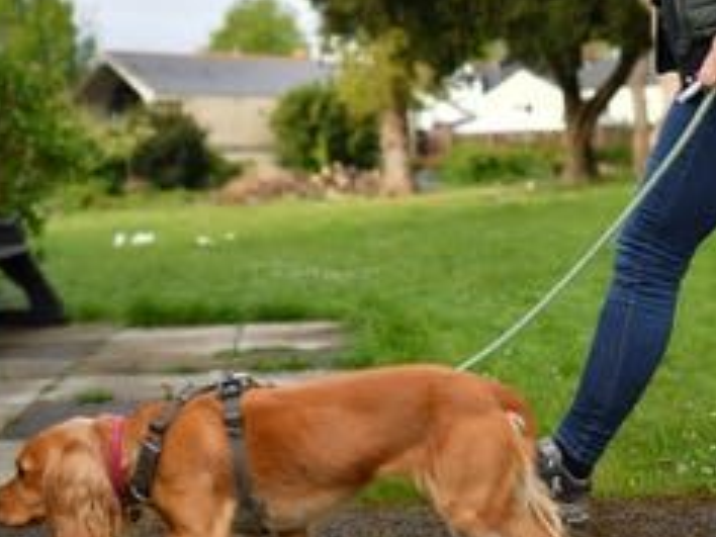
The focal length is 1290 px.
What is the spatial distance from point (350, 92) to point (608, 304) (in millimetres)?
33224

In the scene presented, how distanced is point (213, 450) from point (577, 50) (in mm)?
27297

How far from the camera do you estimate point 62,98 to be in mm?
9573

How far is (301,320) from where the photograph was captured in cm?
875

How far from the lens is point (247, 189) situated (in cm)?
3837

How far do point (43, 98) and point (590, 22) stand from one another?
2144cm

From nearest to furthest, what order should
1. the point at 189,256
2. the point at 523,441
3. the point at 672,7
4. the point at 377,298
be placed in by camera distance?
the point at 523,441, the point at 672,7, the point at 377,298, the point at 189,256

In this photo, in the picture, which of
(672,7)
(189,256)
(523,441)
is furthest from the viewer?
(189,256)

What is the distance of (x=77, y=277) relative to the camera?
12520mm

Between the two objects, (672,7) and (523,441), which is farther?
(672,7)

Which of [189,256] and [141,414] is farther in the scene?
[189,256]

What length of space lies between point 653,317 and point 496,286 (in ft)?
21.2

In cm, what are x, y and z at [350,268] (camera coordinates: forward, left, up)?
(1229, 7, 0)

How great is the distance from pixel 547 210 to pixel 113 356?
13.3m

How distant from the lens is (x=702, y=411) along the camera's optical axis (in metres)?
5.07

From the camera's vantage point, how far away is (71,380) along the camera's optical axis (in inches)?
256

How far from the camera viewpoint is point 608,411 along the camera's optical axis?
3.49 metres

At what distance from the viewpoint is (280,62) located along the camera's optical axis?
73738mm

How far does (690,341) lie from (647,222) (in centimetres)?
360

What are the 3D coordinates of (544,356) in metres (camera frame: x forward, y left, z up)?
(6.59, -0.95, -0.45)

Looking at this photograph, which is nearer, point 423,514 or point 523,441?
point 523,441

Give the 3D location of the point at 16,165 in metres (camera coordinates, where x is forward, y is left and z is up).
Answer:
(8.62, 2.29, 0.69)

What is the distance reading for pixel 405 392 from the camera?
2.97 metres
